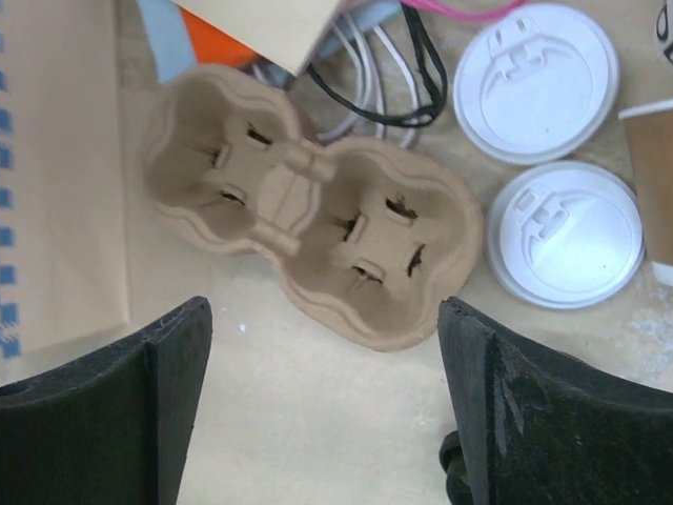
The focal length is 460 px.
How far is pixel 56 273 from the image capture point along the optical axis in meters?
0.341

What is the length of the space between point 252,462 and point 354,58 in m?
0.310

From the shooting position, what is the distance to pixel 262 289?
34.5cm

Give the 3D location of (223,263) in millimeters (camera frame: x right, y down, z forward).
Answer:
(-88, 9, 353)

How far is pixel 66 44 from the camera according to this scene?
35.6 cm

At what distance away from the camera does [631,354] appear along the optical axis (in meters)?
0.280

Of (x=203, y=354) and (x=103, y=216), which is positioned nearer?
(x=203, y=354)

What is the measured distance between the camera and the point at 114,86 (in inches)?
14.75

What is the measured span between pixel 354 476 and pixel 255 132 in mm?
257

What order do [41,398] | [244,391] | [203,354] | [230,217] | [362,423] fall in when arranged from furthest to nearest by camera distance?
[244,391], [362,423], [230,217], [203,354], [41,398]

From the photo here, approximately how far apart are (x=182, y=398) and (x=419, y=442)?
243 mm

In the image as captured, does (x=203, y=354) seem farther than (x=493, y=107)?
No

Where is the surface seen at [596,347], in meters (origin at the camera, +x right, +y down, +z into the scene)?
(0.163, 0.060, 0.286)

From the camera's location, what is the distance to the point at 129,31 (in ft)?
1.200

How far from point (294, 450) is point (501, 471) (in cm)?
27.8

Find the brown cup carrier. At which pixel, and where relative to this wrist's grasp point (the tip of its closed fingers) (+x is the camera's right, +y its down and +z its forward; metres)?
(311,225), offset (-0.010, -0.033, 0.114)

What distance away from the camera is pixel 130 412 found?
0.088 m

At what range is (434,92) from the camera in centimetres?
29.6
